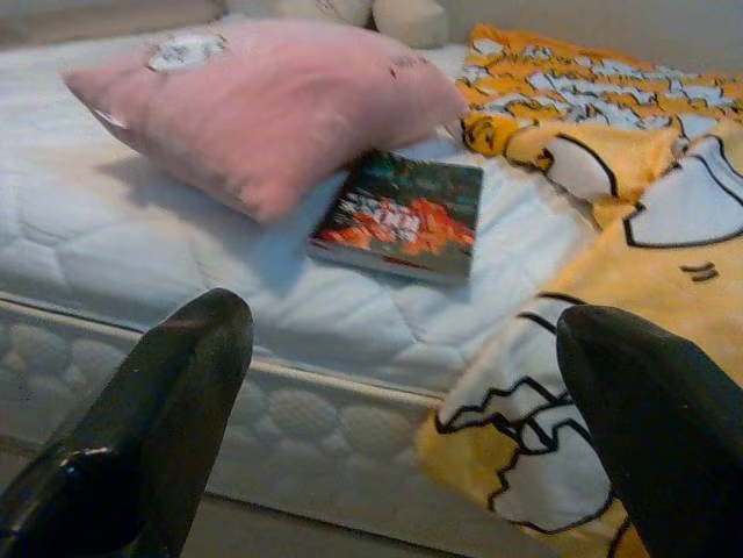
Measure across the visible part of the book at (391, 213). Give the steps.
True size: about 13.6 cm
Opposite edges: (334, 204), (475, 227)
Size in pixels = sqrt((475 - 334)^2 + (227 - 204)^2) = 143 px
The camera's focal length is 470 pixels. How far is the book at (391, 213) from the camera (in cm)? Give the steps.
Distance = focal length * true size / size in pixels = 470 * 13.6 / 143 = 44.7 cm
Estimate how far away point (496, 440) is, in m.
0.366
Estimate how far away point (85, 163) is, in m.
0.514
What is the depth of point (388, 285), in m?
0.404
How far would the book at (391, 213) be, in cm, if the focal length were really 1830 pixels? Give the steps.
Distance = focal length * true size / size in pixels = 1830 * 13.6 / 143 = 174.0 cm
